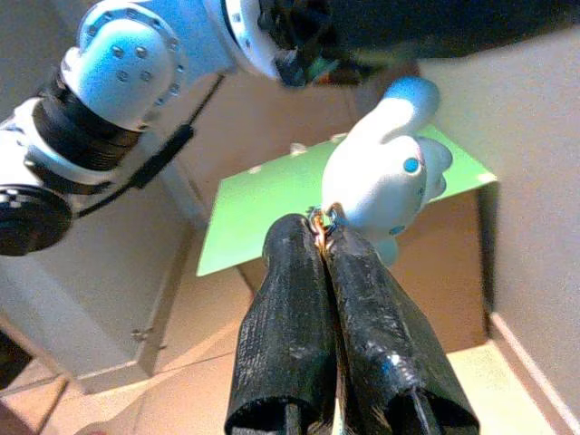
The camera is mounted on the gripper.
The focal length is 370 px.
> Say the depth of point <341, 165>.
102 millimetres from the camera.
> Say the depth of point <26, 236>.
233 millimetres from the camera.
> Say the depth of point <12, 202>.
217 millimetres from the camera.
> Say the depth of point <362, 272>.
71 millimetres from the camera.
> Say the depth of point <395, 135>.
103 millimetres from the camera.
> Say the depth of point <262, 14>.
160 millimetres from the camera.
